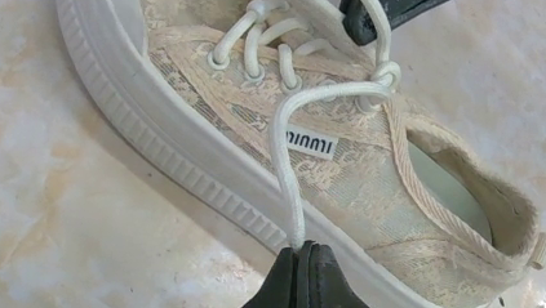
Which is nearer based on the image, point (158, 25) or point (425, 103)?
point (158, 25)

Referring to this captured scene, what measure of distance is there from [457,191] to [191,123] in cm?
11.5

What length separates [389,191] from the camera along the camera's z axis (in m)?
0.215

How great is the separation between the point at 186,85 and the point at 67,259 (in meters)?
0.084

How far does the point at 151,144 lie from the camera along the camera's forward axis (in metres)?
0.243

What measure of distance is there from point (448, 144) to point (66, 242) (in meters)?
0.160

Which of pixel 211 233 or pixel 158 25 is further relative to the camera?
pixel 211 233

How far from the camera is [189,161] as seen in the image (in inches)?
9.38

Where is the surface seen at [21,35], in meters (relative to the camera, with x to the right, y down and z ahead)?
(-0.110, -0.052, 0.255)

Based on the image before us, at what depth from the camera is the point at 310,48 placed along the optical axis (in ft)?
0.753

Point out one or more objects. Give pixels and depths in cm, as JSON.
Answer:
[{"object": "sneaker", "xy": [358, 181], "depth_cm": 21.7}]

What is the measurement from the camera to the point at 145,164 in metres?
0.254

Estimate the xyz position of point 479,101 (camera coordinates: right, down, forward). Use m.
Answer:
(0.135, -0.034, 0.359)

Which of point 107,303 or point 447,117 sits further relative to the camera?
point 447,117

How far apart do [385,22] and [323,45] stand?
0.122 ft

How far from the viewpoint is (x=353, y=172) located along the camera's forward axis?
217 millimetres

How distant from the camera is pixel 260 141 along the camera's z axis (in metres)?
0.223

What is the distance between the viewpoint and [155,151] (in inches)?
9.61
